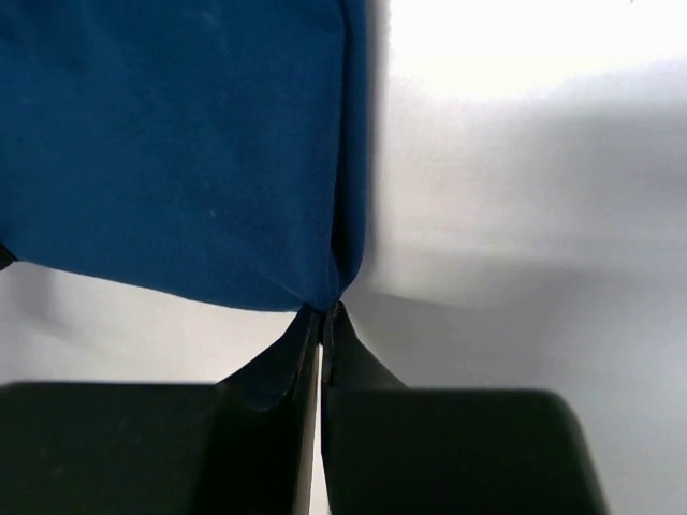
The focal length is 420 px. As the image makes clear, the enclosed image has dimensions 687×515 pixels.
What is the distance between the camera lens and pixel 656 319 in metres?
0.12

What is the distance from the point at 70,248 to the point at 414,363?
0.19 meters

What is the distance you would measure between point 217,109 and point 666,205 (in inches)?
5.71

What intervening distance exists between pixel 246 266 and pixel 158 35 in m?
0.09

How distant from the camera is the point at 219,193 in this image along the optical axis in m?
0.17

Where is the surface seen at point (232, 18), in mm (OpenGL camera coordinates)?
(-37, 81, -138)

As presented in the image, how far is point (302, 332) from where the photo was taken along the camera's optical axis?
11.0 centimetres

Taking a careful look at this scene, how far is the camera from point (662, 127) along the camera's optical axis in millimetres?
103

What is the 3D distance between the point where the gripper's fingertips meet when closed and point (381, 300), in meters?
0.02

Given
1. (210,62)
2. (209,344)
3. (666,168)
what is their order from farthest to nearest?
(209,344) → (210,62) → (666,168)

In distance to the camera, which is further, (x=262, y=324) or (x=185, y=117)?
(x=262, y=324)

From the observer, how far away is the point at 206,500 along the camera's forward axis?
0.03 m

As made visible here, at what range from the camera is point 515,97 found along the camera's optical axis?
0.12 metres

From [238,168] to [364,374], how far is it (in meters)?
0.11

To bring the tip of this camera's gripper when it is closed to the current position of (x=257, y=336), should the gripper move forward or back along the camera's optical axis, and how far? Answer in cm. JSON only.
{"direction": "forward", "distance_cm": 4.4}

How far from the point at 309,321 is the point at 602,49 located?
0.10 meters

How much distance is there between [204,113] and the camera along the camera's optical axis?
15.8 cm

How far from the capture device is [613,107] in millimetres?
106

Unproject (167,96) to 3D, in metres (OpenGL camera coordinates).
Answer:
(-0.069, 0.065, -0.163)

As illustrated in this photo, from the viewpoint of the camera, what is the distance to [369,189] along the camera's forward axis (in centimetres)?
14.3

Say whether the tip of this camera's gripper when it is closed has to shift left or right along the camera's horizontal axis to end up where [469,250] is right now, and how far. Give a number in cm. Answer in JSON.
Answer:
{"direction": "right", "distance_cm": 4.7}

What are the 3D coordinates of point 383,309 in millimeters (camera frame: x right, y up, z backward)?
(15, -17, -158)

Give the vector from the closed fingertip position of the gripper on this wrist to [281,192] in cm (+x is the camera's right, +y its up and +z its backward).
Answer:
(-1.6, 4.2, -0.3)

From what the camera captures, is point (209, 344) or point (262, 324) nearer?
point (262, 324)

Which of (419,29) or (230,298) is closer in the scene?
(419,29)

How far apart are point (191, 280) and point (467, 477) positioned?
0.18 metres

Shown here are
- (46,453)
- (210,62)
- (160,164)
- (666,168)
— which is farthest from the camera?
(160,164)
